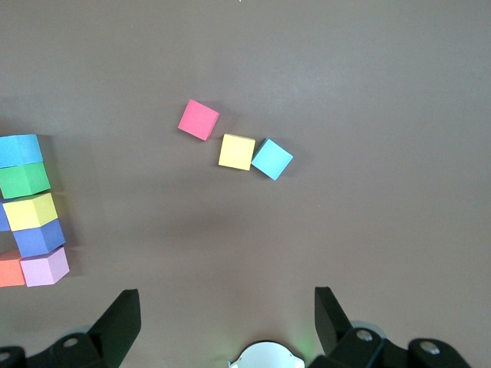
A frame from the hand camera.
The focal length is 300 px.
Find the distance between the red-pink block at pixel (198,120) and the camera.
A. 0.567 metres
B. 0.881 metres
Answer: A
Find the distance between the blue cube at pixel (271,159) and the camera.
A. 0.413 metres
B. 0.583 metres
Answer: B
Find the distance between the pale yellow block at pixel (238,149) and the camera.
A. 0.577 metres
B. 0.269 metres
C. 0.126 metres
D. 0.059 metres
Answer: A
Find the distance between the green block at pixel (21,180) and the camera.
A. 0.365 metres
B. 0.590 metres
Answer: B
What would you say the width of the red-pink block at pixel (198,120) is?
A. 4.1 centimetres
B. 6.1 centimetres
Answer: B
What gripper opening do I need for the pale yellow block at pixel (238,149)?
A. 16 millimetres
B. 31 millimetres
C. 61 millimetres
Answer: C
